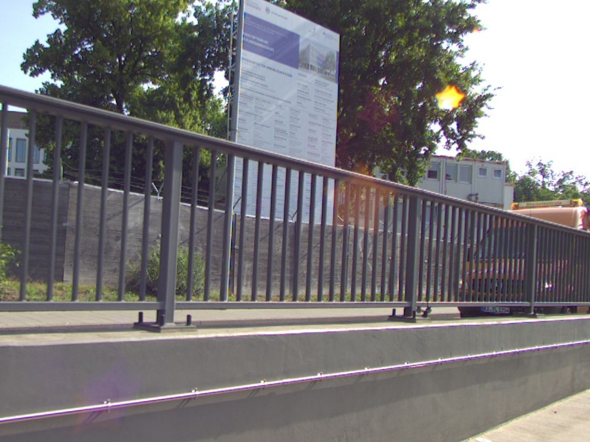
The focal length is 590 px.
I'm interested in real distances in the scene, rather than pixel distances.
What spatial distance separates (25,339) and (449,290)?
489 cm

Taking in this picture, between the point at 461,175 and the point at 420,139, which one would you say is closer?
the point at 420,139

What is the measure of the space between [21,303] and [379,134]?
29213mm

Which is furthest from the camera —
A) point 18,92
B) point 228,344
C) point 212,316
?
point 212,316

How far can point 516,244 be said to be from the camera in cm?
644

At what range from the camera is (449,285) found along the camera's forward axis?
5.33 metres

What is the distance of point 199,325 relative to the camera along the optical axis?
983 centimetres

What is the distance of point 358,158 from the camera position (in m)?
35.0

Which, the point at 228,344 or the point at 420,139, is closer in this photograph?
the point at 228,344

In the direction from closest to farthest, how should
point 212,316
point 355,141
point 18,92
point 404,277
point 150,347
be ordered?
point 18,92 → point 404,277 → point 150,347 → point 212,316 → point 355,141

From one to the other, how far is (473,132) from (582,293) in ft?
80.1

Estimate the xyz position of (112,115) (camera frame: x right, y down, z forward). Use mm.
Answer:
(-843, -474, 2657)

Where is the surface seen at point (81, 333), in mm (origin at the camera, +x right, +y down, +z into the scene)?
(-3038, 1535, 7967)

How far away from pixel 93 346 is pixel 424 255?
12.3 feet

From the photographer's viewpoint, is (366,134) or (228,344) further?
(366,134)

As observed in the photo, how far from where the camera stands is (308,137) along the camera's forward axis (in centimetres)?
2058

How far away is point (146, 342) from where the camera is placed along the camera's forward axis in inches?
273

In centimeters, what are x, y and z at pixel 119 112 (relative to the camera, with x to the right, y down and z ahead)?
(-82, -49, 270)

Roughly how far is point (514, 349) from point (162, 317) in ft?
18.3

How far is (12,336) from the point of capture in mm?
7146

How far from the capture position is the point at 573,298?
7714 mm

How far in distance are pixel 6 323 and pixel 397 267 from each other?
17.7ft

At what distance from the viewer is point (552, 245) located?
7185mm
